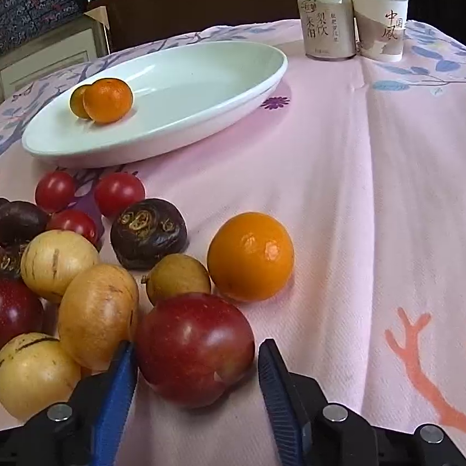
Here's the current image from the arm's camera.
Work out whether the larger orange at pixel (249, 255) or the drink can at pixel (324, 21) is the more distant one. The drink can, by depth.
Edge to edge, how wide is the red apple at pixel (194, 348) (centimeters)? Close to 3.9 cm.
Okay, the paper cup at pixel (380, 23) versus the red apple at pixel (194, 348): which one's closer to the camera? The red apple is in front.
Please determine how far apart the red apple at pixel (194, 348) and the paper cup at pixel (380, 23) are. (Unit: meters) Roughly 0.381 m in a straight line.
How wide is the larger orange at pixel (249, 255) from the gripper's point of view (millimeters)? About 36 mm.
